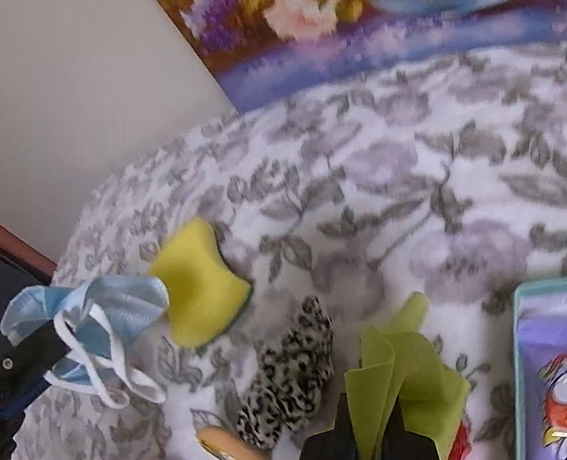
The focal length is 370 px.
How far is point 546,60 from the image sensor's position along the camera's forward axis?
0.863ft

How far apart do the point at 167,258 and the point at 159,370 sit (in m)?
0.106

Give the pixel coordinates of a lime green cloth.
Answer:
(399, 375)

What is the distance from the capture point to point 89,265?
576 mm

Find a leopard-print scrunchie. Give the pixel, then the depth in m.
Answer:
[291, 382], 0.188 m

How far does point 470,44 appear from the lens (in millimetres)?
321

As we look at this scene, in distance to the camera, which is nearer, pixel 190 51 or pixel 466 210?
pixel 466 210

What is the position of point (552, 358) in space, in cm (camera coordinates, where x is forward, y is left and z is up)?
(12.5, -11.8, -5.3)

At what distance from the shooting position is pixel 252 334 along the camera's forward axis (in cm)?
27.8

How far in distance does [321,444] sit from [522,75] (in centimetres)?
34.0

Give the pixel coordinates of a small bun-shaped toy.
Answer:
(233,451)

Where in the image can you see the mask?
[84, 314]

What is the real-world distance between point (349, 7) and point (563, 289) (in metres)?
0.344

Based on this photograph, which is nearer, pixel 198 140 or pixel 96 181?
pixel 198 140

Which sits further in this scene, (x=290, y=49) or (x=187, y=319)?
(x=290, y=49)

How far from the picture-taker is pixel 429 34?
334mm

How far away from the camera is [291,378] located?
7.38 inches

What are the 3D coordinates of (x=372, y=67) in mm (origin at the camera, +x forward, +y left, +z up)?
(391, -90, 190)

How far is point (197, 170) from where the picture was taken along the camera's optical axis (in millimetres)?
490

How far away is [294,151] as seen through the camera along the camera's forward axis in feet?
1.244

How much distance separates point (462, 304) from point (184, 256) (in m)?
0.226
